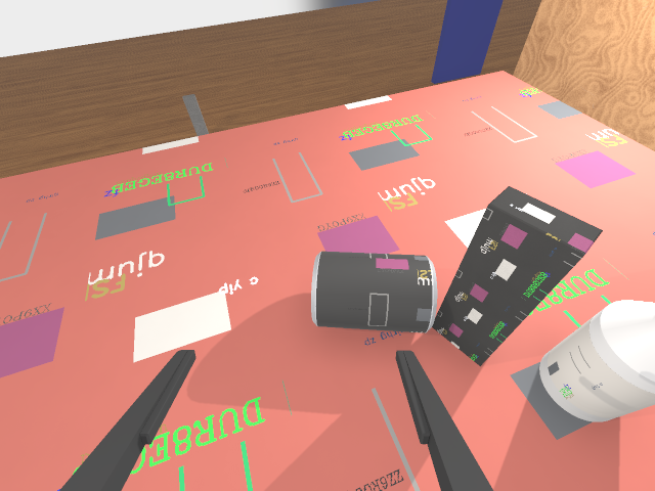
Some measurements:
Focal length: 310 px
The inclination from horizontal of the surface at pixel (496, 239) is 90°.
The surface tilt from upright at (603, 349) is 0°.
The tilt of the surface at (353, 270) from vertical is 86°.
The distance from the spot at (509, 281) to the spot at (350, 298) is 12 cm.
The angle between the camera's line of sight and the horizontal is 50°.
